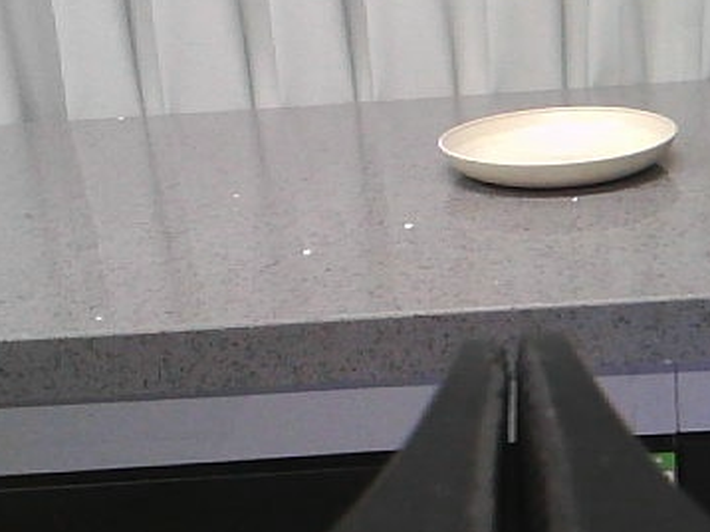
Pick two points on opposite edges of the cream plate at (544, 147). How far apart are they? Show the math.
Real size ≈ 18.3 cm
Endpoints: (441, 147), (667, 147)
Size in pixels = 667 - 441 = 226 px
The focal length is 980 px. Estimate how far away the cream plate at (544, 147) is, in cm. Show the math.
Depth = focal length * real size / size in pixels = 980 * 18.3 / 226 = 79.4 cm
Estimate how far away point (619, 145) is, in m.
0.817
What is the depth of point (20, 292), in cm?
61.6
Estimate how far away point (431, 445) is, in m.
0.089
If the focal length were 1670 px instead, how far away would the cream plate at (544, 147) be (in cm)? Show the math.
Depth = focal length * real size / size in pixels = 1670 * 18.3 / 226 = 135.2 cm
